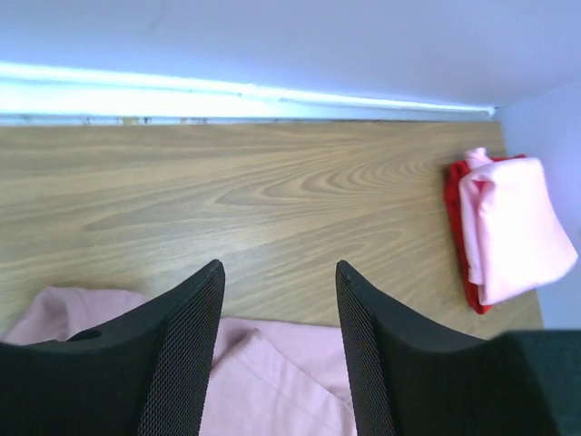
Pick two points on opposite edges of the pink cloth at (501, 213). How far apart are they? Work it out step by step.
True size: about 21.4 cm
Edges: (477, 149), (531, 288)
Size in the image = sqrt((531 - 477)^2 + (288 - 149)^2) = 149 px
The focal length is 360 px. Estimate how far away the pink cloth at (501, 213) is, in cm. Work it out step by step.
Depth = focal length * true size / size in the image = 360 * 21.4 / 149 = 51.7 cm
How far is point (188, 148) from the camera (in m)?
0.287
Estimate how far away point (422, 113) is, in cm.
50.2
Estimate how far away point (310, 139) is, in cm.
36.7
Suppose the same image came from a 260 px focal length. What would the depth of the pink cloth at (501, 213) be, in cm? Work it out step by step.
Depth = focal length * true size / size in the image = 260 * 21.4 / 149 = 37.3 cm
